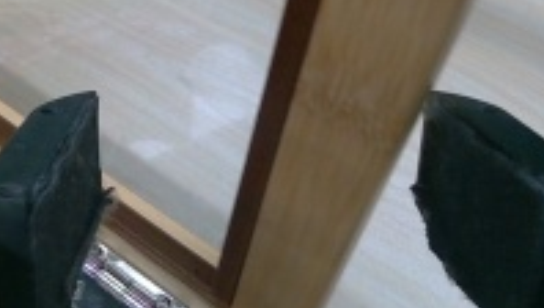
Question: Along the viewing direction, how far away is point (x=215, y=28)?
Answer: The depth is 29.6 cm.

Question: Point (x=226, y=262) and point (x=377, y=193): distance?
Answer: Roughly 4.8 cm in a straight line.

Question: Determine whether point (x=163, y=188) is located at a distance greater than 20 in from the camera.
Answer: no

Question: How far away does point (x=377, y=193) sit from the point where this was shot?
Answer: 10.0 cm.

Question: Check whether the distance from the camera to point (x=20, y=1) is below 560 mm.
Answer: yes

